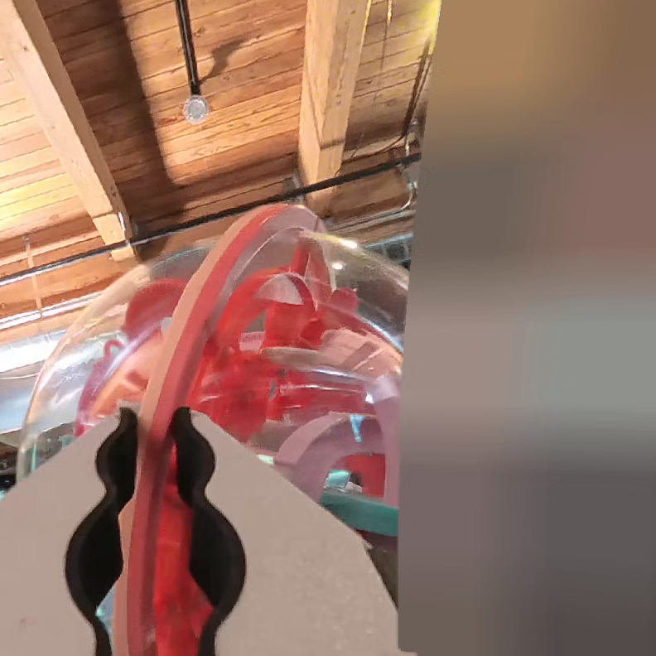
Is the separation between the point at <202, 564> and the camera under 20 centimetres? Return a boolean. true
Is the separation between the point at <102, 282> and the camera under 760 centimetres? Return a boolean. true
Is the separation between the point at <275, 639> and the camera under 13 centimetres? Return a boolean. true
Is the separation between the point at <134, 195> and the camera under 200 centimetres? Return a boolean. false
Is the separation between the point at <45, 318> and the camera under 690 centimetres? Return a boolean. true
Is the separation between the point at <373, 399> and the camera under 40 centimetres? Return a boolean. true
